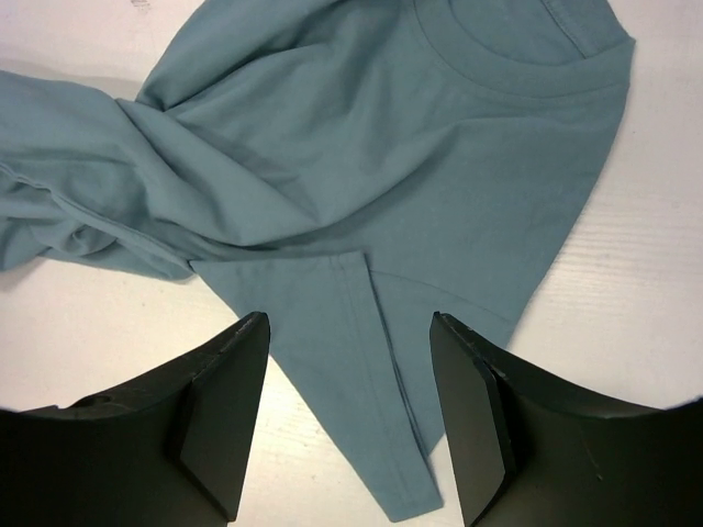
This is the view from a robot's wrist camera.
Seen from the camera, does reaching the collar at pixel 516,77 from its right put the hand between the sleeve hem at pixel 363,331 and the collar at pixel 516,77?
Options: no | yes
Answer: no
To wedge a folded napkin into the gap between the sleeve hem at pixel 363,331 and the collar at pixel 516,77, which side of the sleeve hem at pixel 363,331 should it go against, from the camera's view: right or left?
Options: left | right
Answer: right
